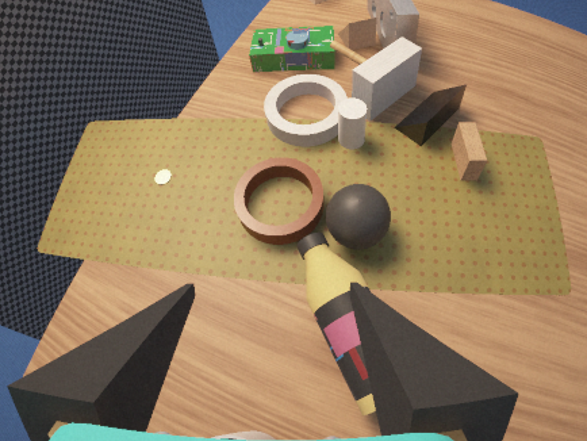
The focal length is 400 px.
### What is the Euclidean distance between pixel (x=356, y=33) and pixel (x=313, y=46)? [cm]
7.2

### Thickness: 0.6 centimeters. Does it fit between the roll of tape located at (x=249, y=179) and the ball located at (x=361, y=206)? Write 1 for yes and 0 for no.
1

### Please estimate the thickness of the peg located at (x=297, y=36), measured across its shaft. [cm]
3.1

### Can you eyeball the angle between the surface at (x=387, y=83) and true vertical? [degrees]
1

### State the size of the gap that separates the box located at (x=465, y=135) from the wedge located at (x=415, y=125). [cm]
2.6

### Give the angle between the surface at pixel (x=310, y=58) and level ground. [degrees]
88

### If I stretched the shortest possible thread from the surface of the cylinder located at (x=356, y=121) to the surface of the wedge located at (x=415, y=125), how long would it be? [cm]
4.2

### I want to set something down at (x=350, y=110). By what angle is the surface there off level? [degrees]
1

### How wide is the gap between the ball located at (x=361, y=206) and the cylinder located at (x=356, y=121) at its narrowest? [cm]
7.7

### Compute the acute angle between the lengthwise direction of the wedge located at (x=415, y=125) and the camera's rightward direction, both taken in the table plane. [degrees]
43

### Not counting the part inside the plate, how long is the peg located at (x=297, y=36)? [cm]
1.2

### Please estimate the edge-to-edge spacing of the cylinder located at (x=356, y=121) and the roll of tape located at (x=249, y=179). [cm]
6.0

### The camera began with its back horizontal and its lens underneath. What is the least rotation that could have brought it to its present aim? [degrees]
27

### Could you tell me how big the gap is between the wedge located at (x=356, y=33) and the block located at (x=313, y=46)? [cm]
1.4

